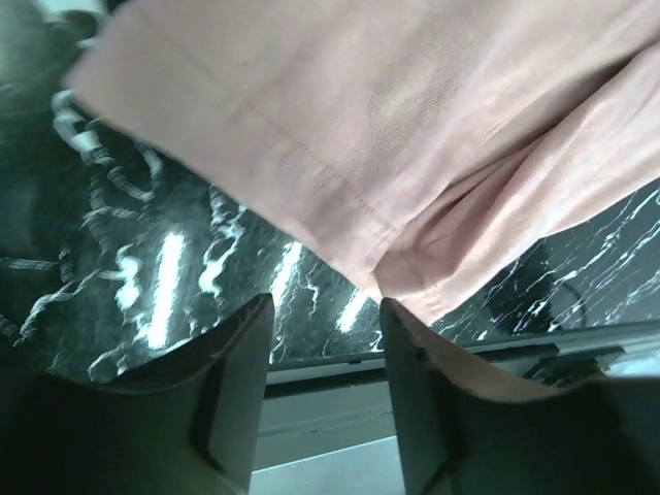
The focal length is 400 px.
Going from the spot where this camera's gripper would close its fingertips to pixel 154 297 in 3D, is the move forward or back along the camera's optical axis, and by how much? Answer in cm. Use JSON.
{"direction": "forward", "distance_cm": 2.4}

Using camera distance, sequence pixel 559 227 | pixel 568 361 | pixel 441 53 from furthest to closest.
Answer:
pixel 568 361 > pixel 559 227 > pixel 441 53

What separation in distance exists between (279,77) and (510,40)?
84mm

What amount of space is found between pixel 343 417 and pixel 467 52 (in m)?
0.294

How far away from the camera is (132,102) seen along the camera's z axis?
0.116 metres

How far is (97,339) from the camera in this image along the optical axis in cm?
17.9

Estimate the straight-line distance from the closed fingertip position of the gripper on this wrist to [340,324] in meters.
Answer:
0.099

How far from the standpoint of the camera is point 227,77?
0.117 meters

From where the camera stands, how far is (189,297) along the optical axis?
0.595ft

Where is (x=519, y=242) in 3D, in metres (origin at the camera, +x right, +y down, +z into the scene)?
(0.101, -0.005, 0.214)

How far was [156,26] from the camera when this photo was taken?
0.103m

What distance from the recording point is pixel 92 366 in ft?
0.622

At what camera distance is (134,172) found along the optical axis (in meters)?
0.132

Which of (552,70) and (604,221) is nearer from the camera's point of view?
(552,70)

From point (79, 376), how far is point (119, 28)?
0.162m

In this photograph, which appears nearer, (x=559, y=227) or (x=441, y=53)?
(x=441, y=53)

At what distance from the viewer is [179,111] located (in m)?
0.119

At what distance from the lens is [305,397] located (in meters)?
0.291

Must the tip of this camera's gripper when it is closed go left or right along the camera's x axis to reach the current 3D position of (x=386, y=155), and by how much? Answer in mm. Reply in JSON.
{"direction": "right", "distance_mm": 22}

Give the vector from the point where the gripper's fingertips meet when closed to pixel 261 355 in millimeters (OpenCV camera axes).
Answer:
(-20, 13, -24)

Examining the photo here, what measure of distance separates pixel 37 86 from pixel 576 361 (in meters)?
0.566

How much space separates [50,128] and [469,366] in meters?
0.127

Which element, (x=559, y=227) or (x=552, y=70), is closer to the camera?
(x=552, y=70)

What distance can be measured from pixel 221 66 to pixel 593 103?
15.1 centimetres

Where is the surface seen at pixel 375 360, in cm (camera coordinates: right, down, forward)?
(3.3, 8.2, 30.0)

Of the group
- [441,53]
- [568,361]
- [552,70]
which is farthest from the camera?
[568,361]

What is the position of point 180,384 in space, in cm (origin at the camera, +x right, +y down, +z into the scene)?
(-2.4, 2.1, 6.4)
